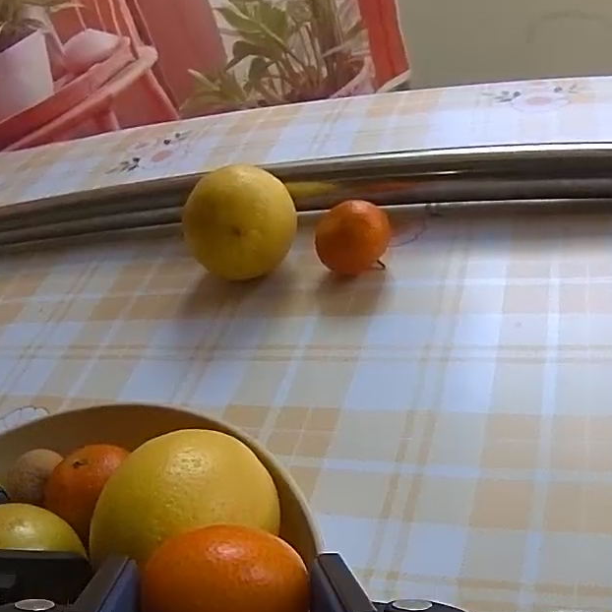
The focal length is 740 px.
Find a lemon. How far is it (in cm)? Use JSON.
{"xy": [238, 216], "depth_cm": 32.7}
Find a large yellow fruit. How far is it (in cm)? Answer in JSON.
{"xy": [189, 478], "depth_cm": 20.6}
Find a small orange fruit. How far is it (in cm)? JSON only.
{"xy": [353, 234], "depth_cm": 31.9}
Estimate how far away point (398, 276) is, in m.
0.327
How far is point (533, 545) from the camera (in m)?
0.210
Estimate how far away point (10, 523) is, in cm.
22.5
